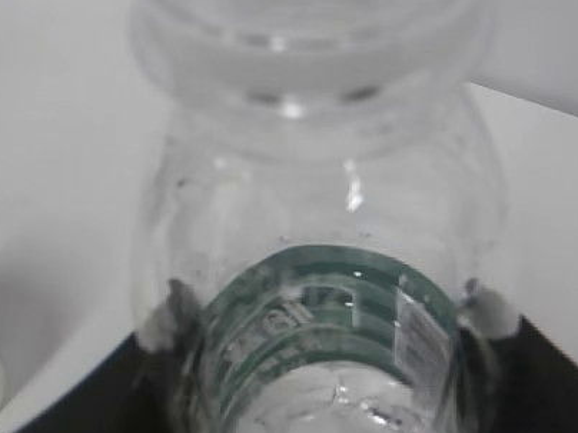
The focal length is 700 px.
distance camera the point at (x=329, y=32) I'd say 42.2 cm.
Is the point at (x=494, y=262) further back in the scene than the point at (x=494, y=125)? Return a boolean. False
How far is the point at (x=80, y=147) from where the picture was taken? Close to 45.0 cm.
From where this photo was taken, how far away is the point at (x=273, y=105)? Depth: 43.1 cm.
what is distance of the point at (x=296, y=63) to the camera Estimated at 42.5 cm.
